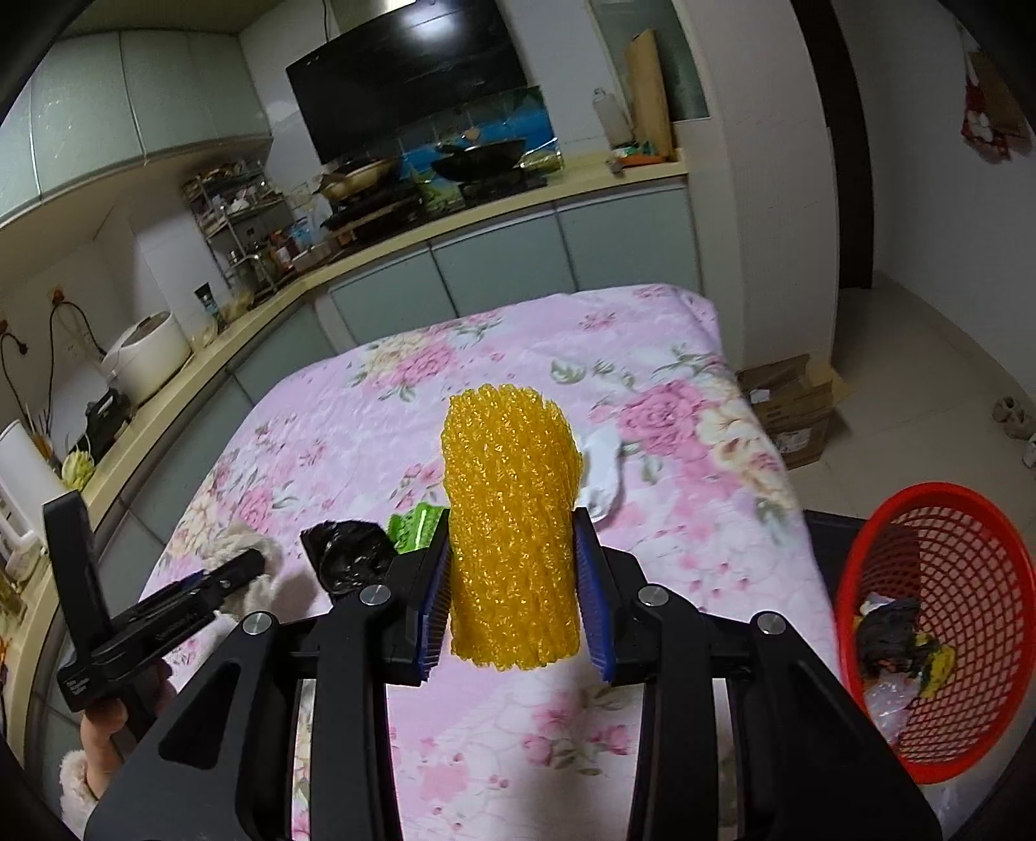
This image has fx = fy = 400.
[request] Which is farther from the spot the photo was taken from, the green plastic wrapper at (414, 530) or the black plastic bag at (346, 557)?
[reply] the green plastic wrapper
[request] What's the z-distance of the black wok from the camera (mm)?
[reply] ~994 mm
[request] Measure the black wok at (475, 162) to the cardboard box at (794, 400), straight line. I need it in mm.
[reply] ~1090 mm
